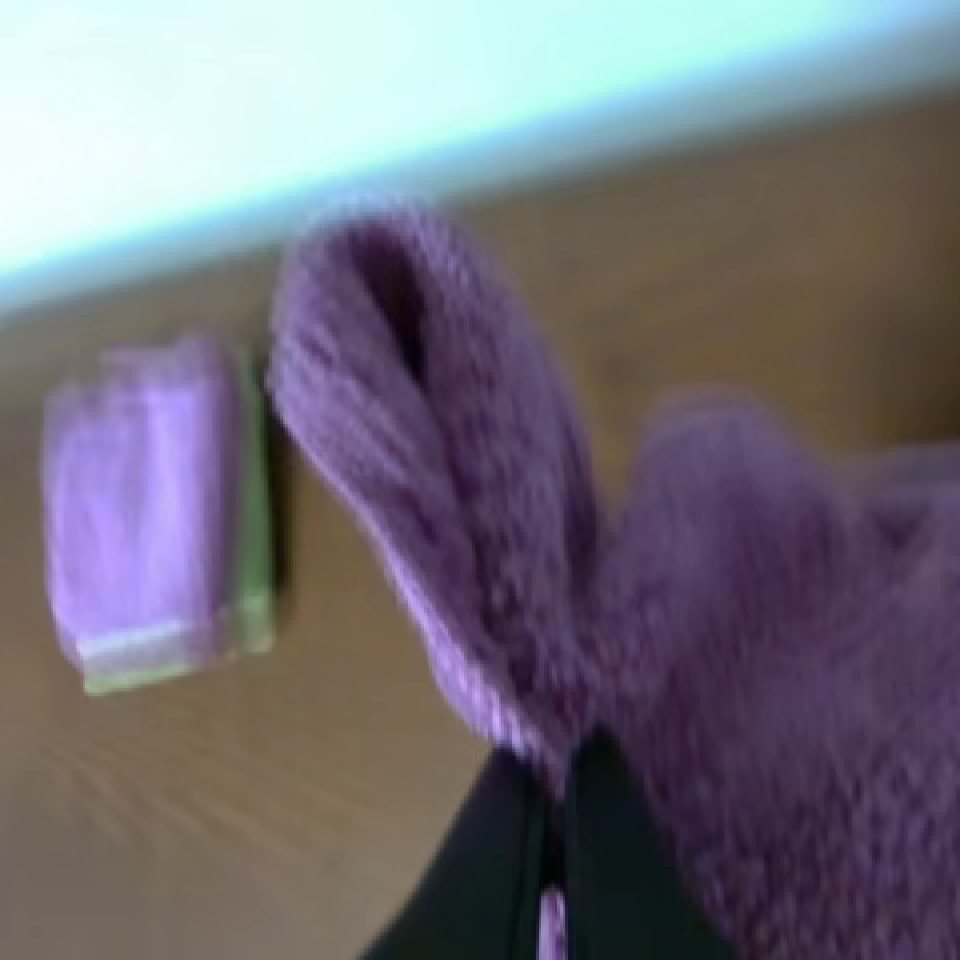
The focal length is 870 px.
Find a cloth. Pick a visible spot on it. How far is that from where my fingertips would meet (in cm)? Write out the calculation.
Where the fingertips would meet: pixel (545, 794), depth: about 9.5 cm
Cloth: pixel (156, 430), depth: about 46.3 cm
Ahead = object depth - fingertip depth = 46.3 - 9.5 = 36.8 cm
Right of the fingertips: about -21.0 cm
Down from the fingertips: about -5.9 cm
Total distance = sqrt(ahead^2 + right^2 + down^2) = sqrt(36.8^2 + (-21.0)^2 + (-5.9)^2) = 42.8 cm
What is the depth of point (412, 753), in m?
0.391
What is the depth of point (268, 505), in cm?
46.7
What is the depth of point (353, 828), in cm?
40.3
